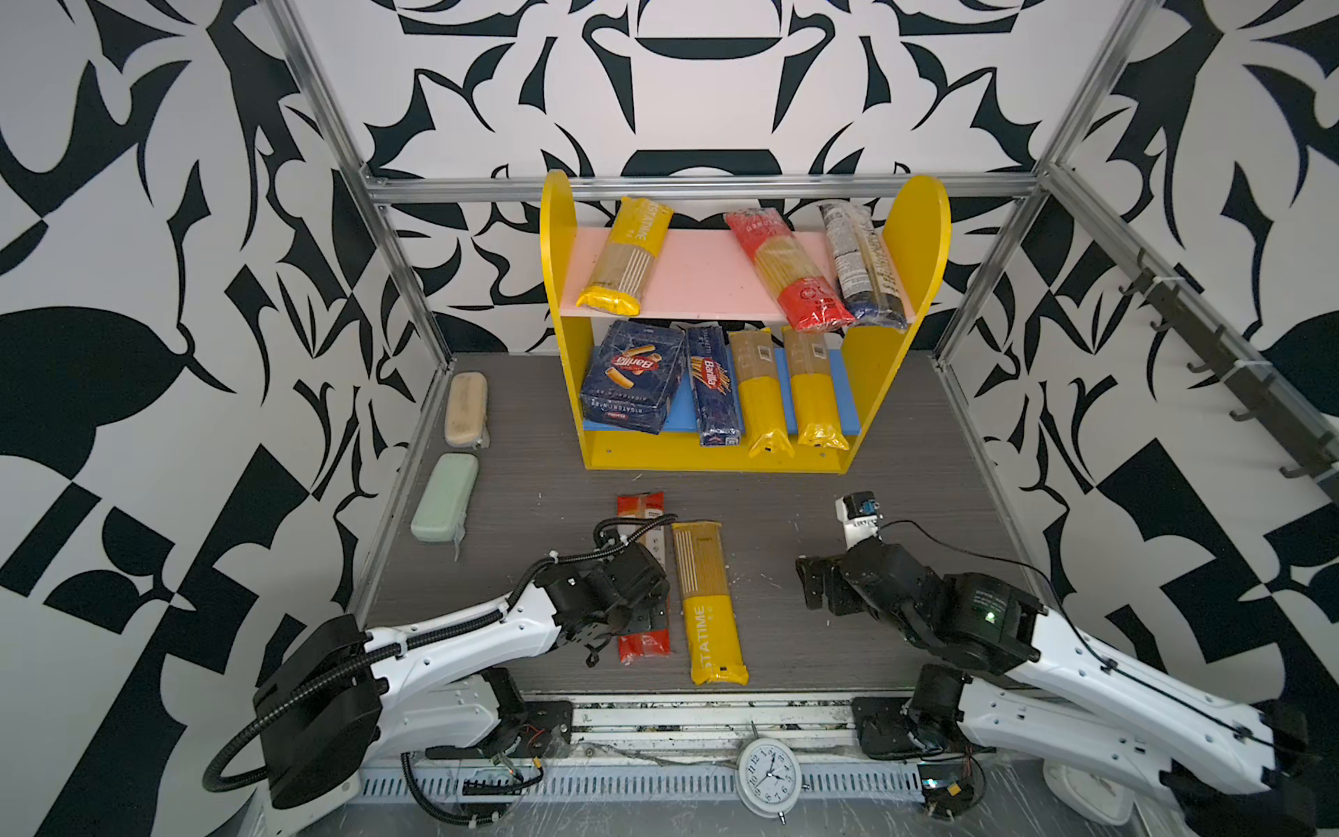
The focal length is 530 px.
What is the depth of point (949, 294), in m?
1.139
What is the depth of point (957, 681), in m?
0.658
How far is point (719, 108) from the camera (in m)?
0.864
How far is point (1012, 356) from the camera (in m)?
1.035
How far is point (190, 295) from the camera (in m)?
0.610
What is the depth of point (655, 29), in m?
0.781
